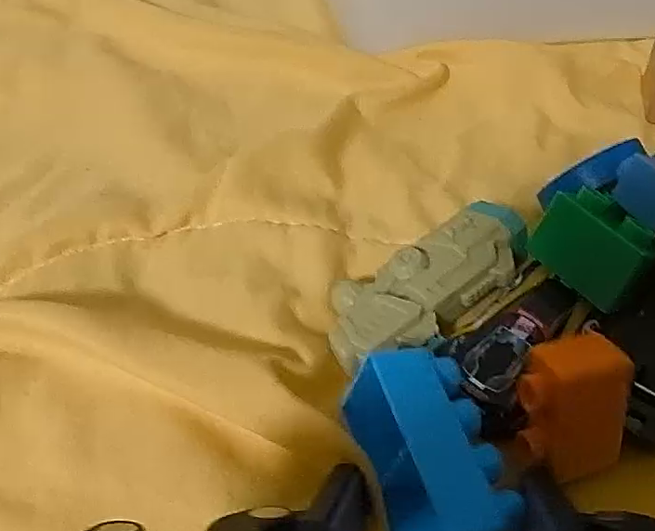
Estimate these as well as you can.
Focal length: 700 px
Which of these is closer to the viewer: the spot at pixel (x=150, y=311) or the spot at pixel (x=464, y=373)? the spot at pixel (x=464, y=373)
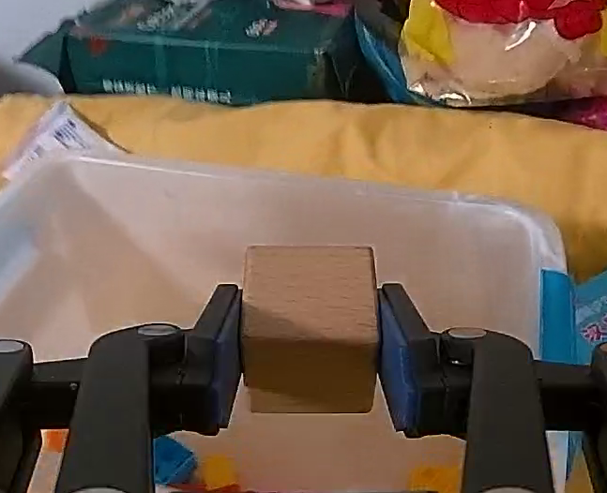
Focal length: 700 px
Which of these is closer to the viewer: the spot at pixel (x=546, y=285) or the spot at pixel (x=567, y=85)? the spot at pixel (x=546, y=285)
